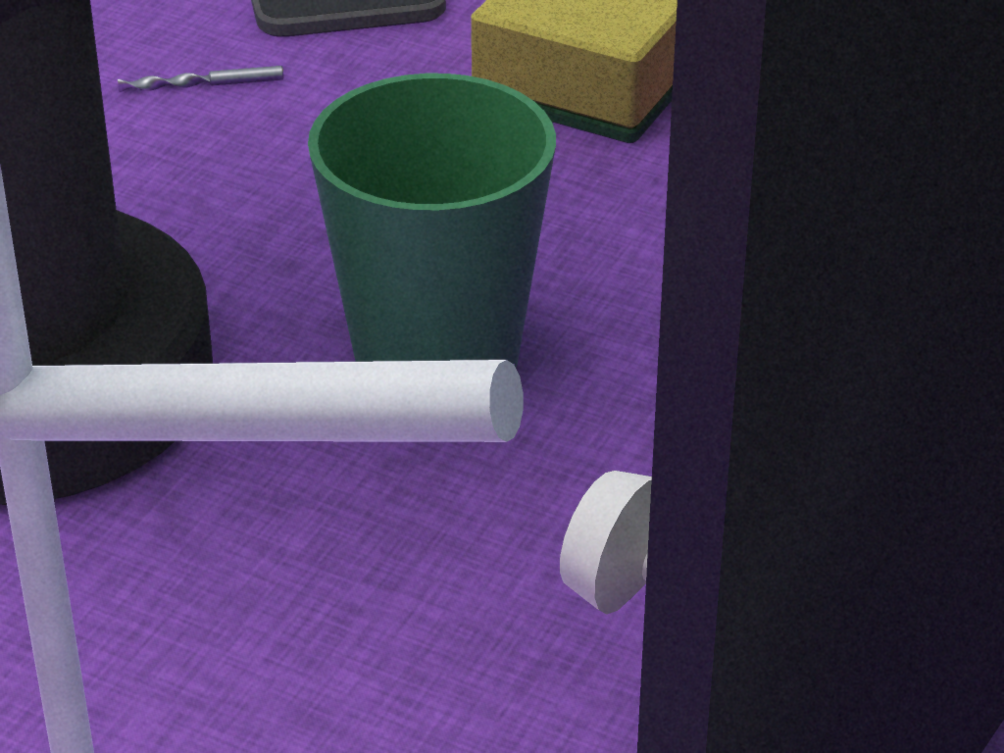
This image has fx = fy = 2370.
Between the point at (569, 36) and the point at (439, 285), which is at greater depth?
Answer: The point at (569, 36).
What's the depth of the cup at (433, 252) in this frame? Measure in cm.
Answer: 69.5 centimeters.
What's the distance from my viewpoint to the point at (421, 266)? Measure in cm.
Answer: 69.9 centimeters.
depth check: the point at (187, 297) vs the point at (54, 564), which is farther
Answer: The point at (187, 297).
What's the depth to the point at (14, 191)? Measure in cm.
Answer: 66.7 centimeters.
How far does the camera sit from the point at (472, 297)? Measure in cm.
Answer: 71.2 centimeters.
